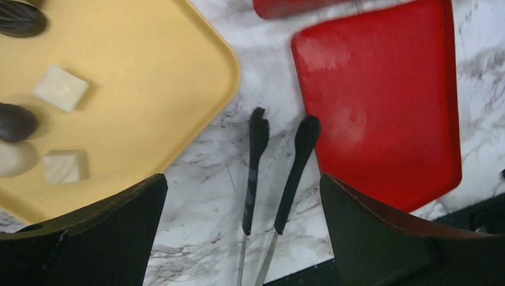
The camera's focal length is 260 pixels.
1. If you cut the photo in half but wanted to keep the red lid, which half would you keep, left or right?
Right.
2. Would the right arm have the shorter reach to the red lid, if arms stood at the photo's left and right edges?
Yes.
